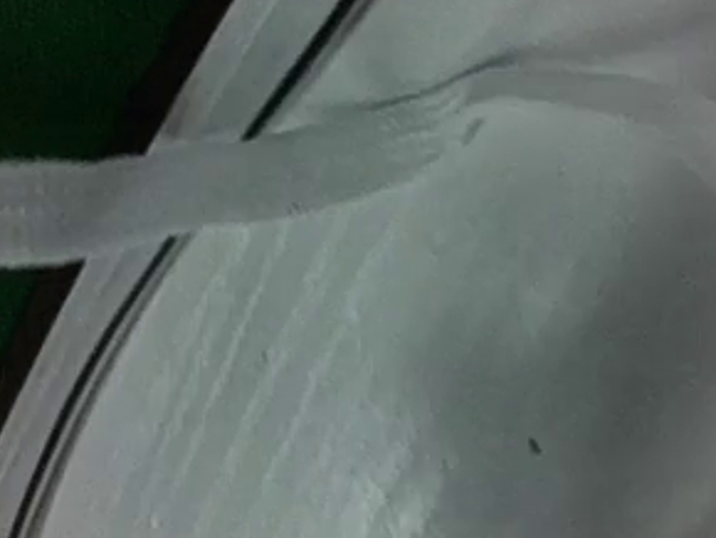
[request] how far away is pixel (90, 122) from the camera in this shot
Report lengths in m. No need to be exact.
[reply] ~0.09 m
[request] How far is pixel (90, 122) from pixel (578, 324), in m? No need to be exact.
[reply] ~0.06 m
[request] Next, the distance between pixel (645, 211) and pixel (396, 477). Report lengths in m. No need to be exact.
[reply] ~0.05 m
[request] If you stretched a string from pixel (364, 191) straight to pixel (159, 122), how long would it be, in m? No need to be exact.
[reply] ~0.03 m
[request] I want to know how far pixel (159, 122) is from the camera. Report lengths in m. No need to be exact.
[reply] ~0.09 m
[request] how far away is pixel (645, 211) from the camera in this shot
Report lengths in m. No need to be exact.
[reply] ~0.10 m
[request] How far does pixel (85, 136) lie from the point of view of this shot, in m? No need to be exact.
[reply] ~0.09 m
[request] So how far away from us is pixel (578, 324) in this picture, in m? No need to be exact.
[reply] ~0.11 m
